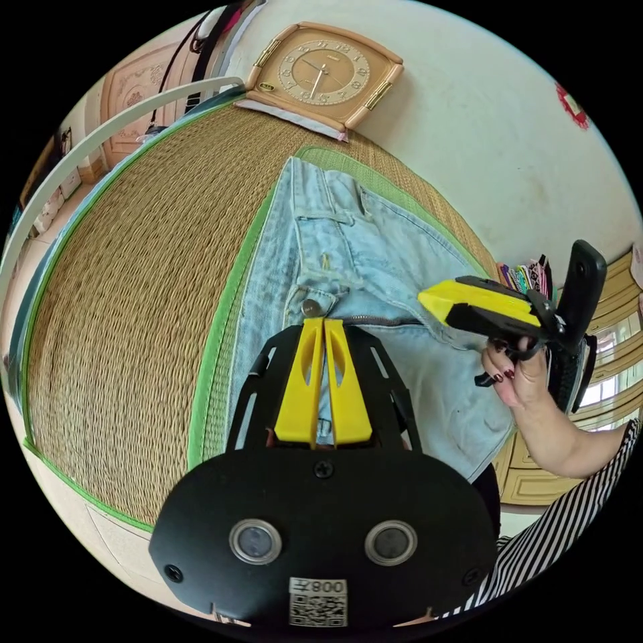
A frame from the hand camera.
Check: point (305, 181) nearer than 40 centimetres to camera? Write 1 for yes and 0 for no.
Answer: 1
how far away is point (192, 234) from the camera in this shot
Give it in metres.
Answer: Somewhere near 0.167 metres.
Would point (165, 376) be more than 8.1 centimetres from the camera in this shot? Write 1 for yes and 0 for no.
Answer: 1
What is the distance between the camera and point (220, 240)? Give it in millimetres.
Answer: 180 millimetres, roughly.
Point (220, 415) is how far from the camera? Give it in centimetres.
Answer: Point (220, 415) sits about 14.1 centimetres away.
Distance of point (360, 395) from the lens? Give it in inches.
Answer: 3.0 inches.
